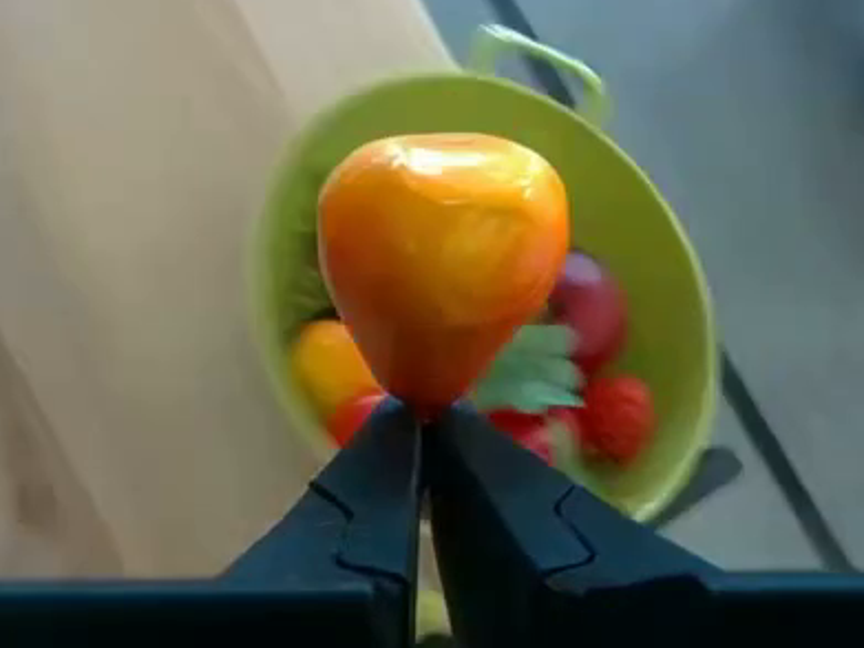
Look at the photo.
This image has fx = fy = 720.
Would the orange fruit at (443, 204) go between two walls 0.018 m apart? True or false? false
